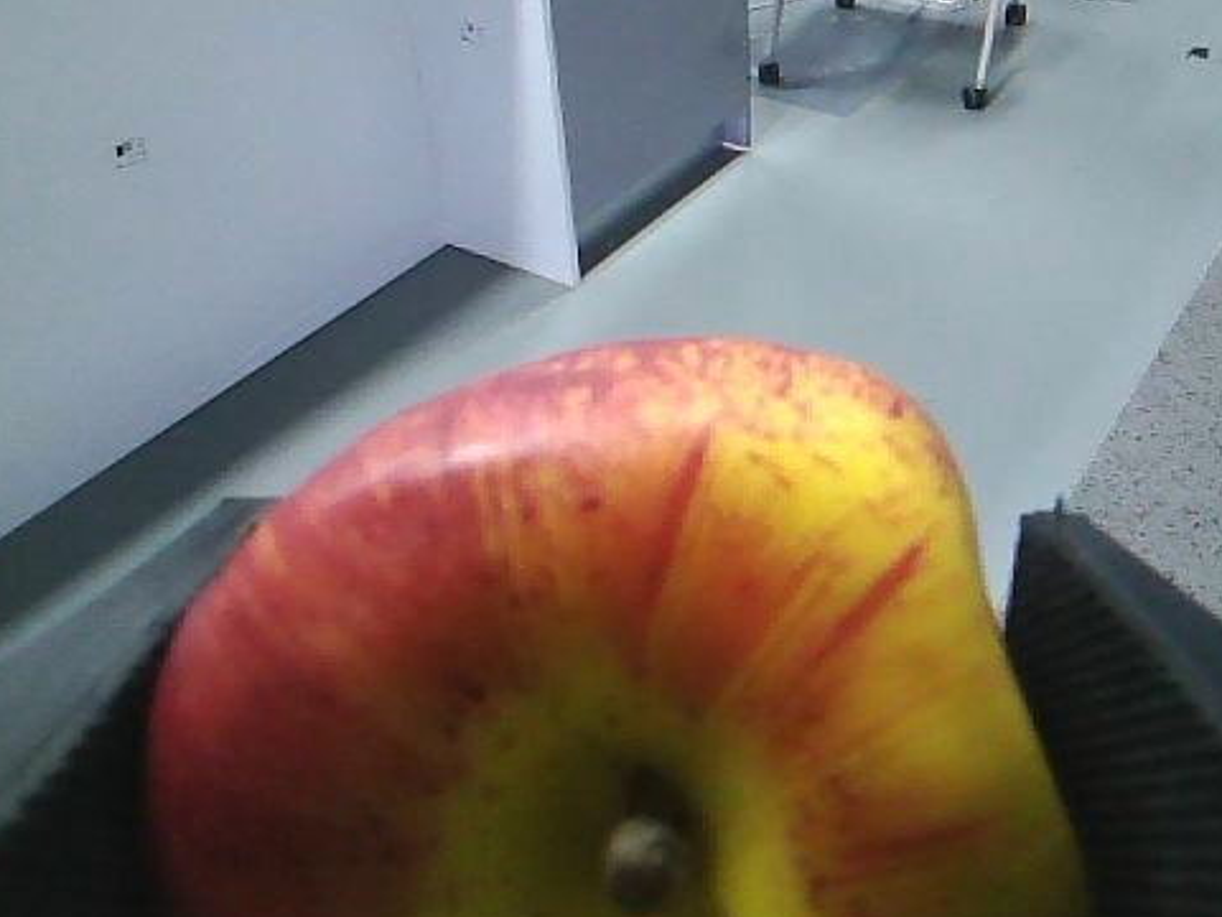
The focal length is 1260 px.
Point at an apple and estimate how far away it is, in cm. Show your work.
Pixel: (614, 526)
Edges: (176, 634), (999, 634)
Apparent span = 999 - 176 = 823 px
Physical span ~ 6.0 cm
Distance = focal length * physical span / apparent span = 1260 * 6.0 / 823 = 9.2 cm
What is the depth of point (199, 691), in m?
0.090
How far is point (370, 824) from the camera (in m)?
0.087
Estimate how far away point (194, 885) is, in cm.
8.9
